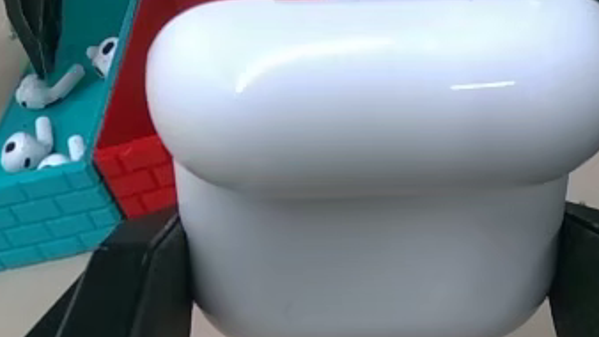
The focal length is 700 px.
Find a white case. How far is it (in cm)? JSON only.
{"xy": [387, 178], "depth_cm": 7.3}
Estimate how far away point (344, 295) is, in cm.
8.9
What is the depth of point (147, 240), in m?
0.082
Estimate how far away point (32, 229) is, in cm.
21.3
